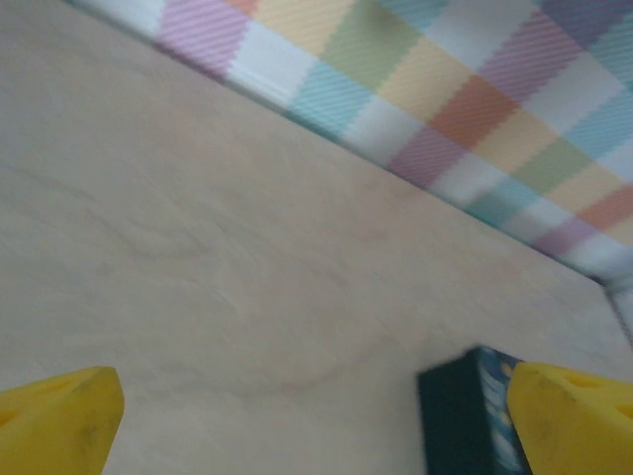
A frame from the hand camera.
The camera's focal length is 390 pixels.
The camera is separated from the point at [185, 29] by 44 cm.
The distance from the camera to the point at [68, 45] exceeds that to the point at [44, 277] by 12 cm.
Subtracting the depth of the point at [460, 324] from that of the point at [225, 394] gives -19 cm.
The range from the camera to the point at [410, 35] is 44 cm.
